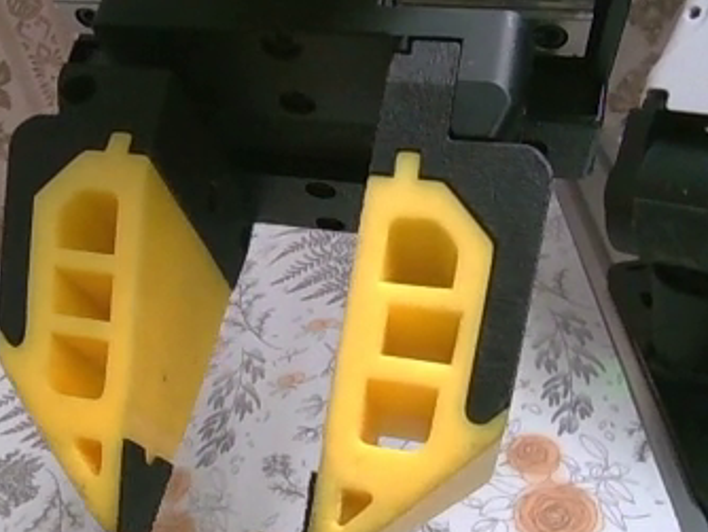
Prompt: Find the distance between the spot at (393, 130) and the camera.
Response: That's 5 in.

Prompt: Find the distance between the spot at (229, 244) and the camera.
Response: That's 7 in.

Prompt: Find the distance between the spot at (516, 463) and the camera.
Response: That's 17 in.

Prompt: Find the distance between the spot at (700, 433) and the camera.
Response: That's 17 in.

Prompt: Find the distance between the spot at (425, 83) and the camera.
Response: That's 5 in.

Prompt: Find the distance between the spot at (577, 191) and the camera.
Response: That's 26 in.

